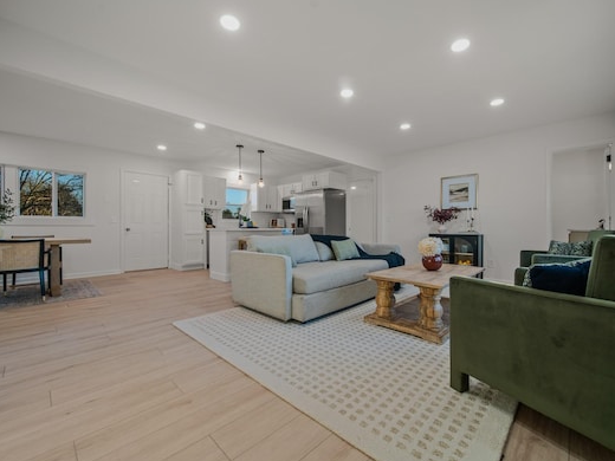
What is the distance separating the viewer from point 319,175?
6.53 metres

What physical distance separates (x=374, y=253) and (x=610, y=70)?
3086mm

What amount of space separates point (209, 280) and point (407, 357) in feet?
12.7

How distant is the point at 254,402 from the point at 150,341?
1310 millimetres

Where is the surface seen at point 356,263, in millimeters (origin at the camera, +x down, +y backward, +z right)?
(394, -3460, 607)

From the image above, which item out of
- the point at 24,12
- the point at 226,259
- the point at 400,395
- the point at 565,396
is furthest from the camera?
the point at 226,259

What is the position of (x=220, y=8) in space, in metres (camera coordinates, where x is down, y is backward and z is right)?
(-1.54, -2.01, -0.60)

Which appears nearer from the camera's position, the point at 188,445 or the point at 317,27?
the point at 188,445

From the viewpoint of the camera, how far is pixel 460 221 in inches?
197

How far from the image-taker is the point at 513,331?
4.23 ft

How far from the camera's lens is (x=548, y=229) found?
411cm

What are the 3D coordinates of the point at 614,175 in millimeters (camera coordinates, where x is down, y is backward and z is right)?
(-718, -3555, 4009)

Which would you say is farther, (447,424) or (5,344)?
(5,344)

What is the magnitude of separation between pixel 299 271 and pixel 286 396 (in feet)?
4.70

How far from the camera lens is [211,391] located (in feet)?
5.46

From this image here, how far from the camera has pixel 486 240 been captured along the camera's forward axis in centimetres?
473

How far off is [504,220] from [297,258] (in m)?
3.51

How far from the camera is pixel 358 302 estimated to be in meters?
3.22

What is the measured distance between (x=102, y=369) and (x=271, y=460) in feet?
4.74

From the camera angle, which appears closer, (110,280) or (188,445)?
(188,445)

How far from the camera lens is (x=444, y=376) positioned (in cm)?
173

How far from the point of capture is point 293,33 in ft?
7.32

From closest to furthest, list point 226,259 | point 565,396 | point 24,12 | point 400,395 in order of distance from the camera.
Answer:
point 565,396 < point 400,395 < point 24,12 < point 226,259
